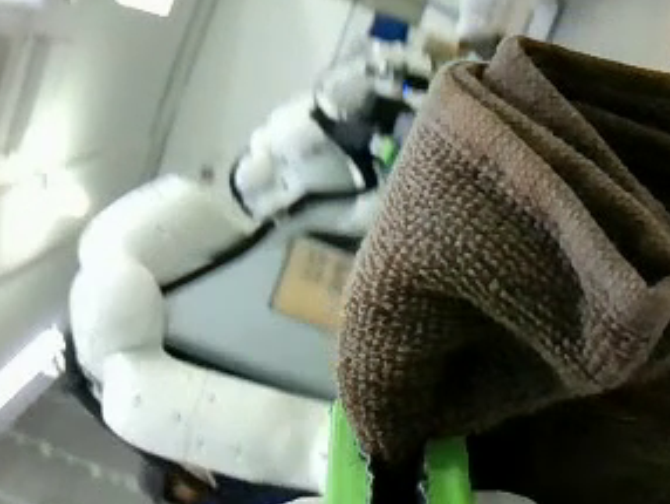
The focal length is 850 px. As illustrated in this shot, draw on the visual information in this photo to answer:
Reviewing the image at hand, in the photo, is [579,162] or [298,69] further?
[298,69]

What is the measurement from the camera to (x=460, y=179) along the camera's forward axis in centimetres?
11.7

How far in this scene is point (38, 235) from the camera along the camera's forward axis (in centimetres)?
417.7

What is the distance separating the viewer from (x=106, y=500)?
4288 millimetres

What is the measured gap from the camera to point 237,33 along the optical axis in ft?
18.916

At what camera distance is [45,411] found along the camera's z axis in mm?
4722

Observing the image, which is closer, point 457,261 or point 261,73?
point 457,261

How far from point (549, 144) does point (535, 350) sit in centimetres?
2.9

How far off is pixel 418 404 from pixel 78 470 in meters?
4.654

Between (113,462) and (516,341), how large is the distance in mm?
4779

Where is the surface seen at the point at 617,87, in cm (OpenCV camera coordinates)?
(4.7, -2.7, 13.6)

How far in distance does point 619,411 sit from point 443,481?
1.39 inches

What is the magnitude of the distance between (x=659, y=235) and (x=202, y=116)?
19.289ft

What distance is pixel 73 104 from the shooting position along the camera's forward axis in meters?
4.008

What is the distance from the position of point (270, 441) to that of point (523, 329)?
86.8 centimetres

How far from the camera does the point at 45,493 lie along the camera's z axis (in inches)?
162.12

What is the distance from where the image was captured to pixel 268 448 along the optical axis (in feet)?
3.120

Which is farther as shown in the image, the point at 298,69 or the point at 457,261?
the point at 298,69

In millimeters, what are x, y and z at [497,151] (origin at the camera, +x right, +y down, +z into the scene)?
(22, -14, 115)

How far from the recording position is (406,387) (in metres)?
0.120

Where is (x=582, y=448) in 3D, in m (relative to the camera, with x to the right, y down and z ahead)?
(0.040, 0.033, 0.135)
